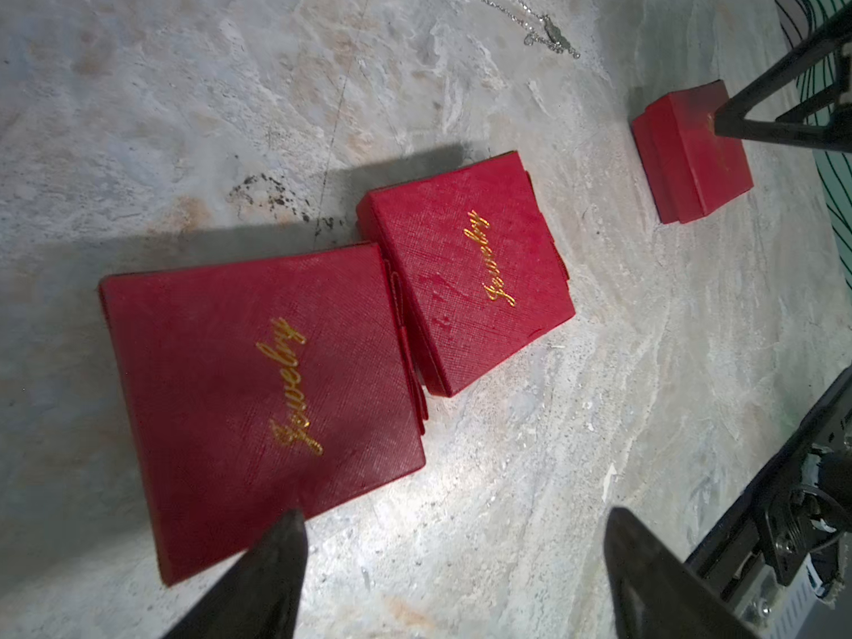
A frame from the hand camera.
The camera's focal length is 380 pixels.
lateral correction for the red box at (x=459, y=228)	2mm right
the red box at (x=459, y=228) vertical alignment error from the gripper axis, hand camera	39mm up
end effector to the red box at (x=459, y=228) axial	106mm
